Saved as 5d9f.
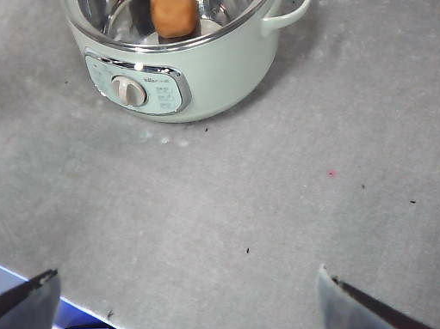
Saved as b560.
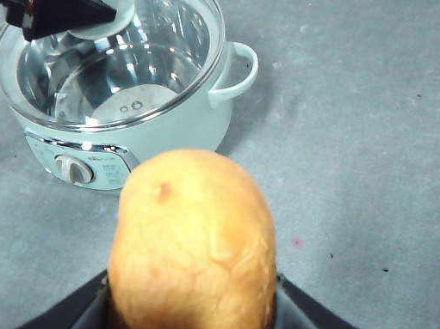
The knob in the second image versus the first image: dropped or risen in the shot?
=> dropped
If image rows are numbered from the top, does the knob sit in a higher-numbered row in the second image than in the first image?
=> yes
